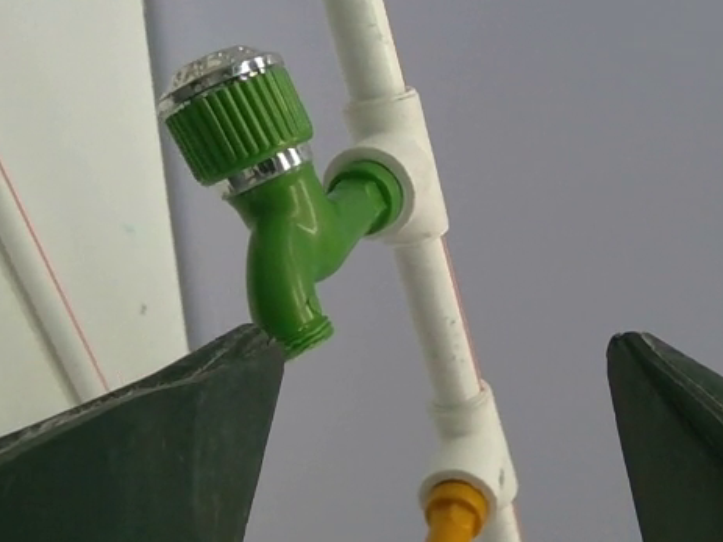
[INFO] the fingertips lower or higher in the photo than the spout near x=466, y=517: Higher.
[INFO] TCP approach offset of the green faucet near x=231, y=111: 2.3 inches.
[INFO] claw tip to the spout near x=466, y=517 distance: 6.7 inches.
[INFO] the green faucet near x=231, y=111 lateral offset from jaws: Left: 2.2 inches.
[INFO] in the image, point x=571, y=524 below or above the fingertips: Below.
